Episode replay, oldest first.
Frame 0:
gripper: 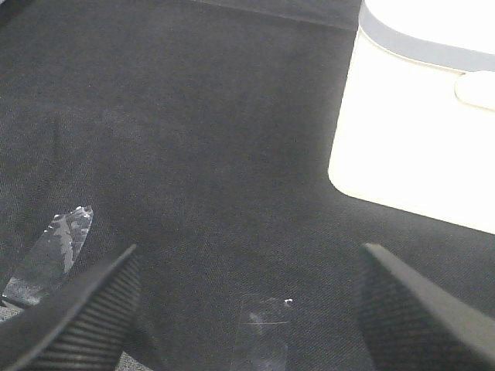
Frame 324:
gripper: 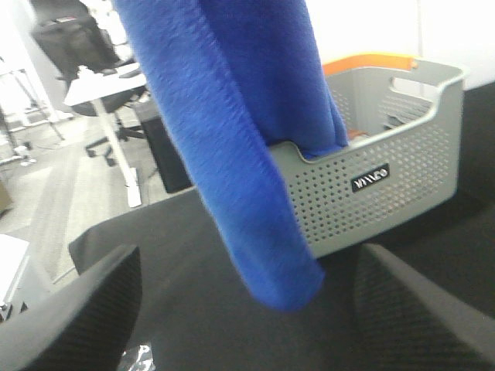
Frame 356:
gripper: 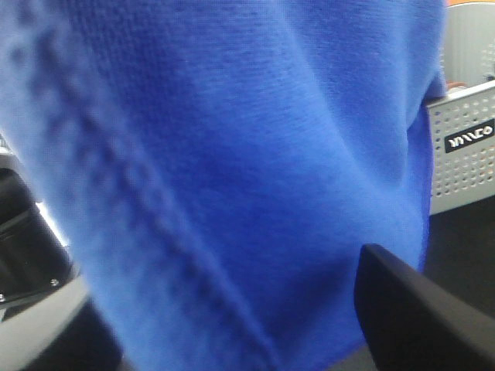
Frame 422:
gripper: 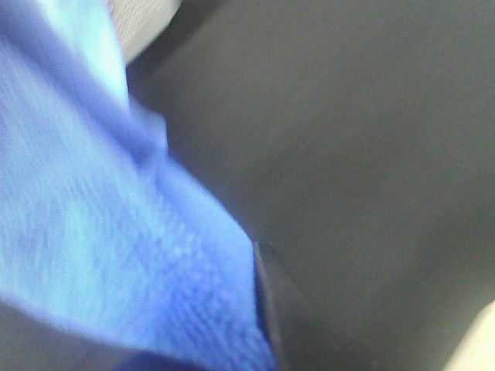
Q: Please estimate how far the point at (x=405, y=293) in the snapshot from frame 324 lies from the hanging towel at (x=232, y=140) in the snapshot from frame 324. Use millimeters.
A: 127 millimeters.
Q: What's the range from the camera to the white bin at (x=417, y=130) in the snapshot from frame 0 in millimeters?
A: 337 millimeters.
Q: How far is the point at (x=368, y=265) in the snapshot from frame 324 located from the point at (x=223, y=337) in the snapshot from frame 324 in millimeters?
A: 324 millimeters.
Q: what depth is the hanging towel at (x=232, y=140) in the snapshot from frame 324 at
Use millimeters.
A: 200 millimeters.
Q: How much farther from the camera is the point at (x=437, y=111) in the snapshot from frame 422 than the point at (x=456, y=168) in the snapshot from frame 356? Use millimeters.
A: 240 millimeters.
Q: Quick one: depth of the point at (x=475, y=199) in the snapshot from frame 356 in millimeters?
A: 377 millimeters.
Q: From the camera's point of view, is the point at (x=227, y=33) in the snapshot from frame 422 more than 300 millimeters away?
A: Yes.
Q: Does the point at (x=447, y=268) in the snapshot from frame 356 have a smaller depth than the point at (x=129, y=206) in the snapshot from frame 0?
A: Yes.
